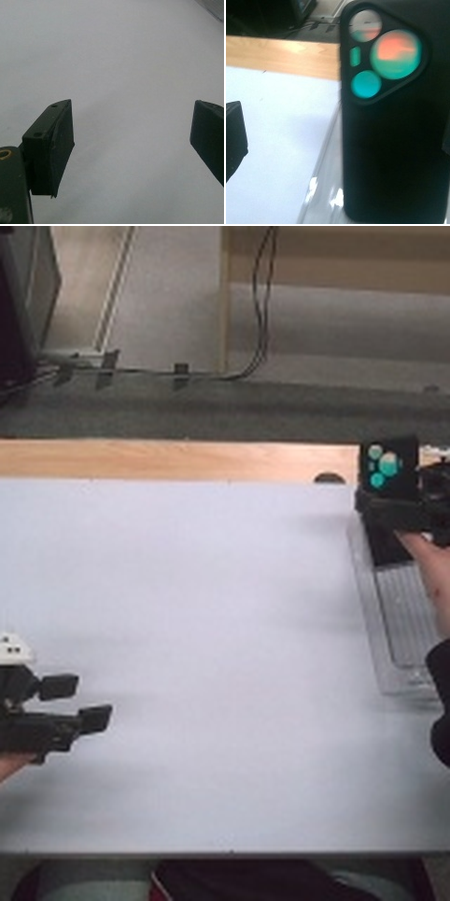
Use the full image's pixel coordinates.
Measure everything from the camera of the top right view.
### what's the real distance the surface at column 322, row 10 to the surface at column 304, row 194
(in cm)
154.6 centimeters

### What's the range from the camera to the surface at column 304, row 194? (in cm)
19.4 centimeters

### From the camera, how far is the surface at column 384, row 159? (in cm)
14.8 centimeters

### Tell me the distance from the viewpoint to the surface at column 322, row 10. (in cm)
149.5 centimeters

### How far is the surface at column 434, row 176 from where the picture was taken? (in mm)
148 millimeters

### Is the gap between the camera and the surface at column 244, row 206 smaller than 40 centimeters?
Yep

